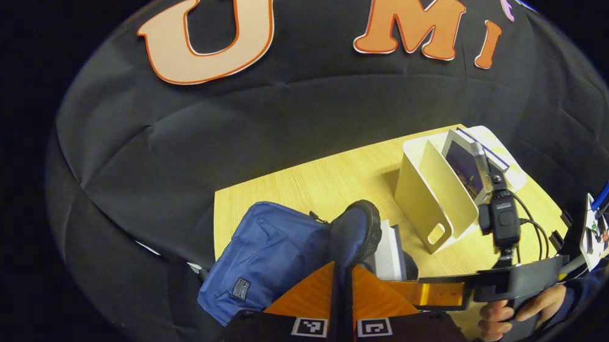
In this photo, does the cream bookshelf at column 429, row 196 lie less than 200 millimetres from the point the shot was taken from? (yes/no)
No

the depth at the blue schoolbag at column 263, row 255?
~348 millimetres

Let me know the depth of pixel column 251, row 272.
~319 millimetres

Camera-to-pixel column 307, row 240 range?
~372 millimetres

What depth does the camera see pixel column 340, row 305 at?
~78 millimetres

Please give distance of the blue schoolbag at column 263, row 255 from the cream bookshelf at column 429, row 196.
~359 millimetres

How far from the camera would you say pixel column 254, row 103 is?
~440 millimetres

